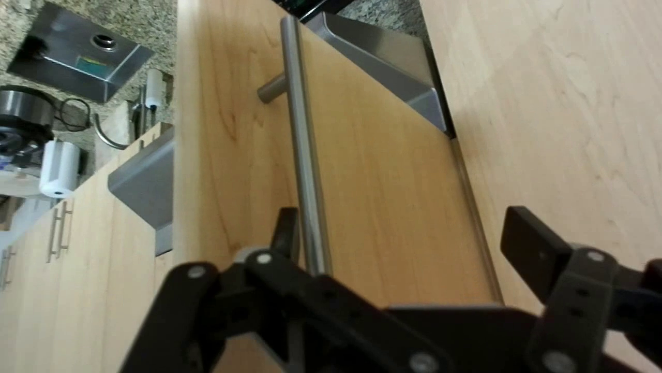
Looking at this photo, what's the depth of the surface at column 328, row 317 (m)? Reply in plain English.
Roughly 0.08 metres.

Measure the straight-line distance from the surface at column 114, row 130 to the sink at column 67, row 54. (in m) Reply in plain English.
I'd say 0.45 metres.

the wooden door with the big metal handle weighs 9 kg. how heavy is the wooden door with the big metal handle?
9 kg

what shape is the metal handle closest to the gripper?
a long, straight round bar

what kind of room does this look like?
it looks like a kitchen with light wood cabinets and a speckled stone counter.

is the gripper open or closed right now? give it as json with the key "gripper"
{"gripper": "open"}

